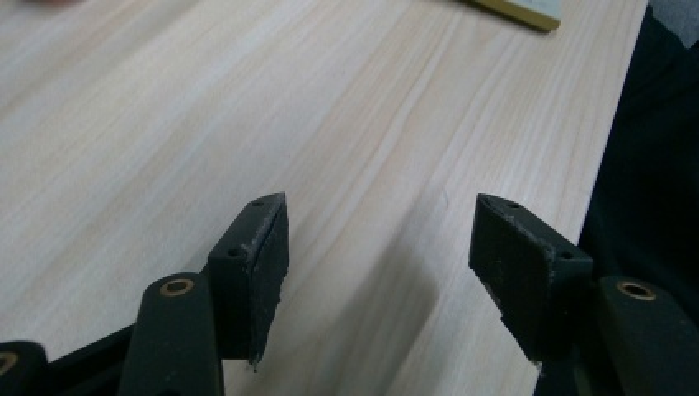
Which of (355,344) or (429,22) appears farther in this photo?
(429,22)

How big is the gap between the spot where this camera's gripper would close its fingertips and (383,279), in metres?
0.021

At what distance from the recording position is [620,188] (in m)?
0.213

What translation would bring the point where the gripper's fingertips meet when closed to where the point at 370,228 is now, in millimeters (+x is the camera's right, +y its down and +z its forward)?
(-2, 3, 12)

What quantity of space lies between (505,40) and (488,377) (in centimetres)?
14.6

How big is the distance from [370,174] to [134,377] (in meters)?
0.099

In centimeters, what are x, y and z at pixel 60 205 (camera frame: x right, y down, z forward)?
(-9.0, 0.2, 11.0)

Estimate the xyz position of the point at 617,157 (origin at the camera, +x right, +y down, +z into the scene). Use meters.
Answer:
(0.167, -0.025, 0.222)

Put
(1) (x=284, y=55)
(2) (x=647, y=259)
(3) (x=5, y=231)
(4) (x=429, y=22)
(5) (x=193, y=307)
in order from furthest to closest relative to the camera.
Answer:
(2) (x=647, y=259), (4) (x=429, y=22), (1) (x=284, y=55), (3) (x=5, y=231), (5) (x=193, y=307)

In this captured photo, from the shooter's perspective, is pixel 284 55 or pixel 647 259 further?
pixel 647 259

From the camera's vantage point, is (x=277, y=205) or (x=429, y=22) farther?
(x=429, y=22)

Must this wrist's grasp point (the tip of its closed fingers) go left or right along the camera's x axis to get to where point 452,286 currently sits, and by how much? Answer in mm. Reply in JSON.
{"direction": "right", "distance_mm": 26}

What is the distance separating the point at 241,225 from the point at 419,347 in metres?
0.073

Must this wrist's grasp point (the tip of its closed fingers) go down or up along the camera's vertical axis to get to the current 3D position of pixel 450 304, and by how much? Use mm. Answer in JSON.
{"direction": "down", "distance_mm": 29}

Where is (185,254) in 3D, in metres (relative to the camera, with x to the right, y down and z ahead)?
(-0.052, 0.018, 0.112)

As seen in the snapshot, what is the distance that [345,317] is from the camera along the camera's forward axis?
114 mm

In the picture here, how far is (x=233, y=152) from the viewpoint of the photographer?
0.126 metres

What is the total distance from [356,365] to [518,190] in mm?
91

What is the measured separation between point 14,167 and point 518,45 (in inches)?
8.04

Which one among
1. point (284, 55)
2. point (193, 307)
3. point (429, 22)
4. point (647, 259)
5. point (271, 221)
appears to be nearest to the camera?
point (193, 307)

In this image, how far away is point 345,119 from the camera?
0.455ft

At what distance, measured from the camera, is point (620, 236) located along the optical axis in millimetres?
200

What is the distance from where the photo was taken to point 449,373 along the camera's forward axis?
0.375 ft

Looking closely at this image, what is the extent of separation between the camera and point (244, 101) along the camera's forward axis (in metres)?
0.134

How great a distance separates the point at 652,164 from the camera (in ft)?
0.724

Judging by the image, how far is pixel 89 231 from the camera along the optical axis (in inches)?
4.30

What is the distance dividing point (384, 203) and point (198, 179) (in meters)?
0.065
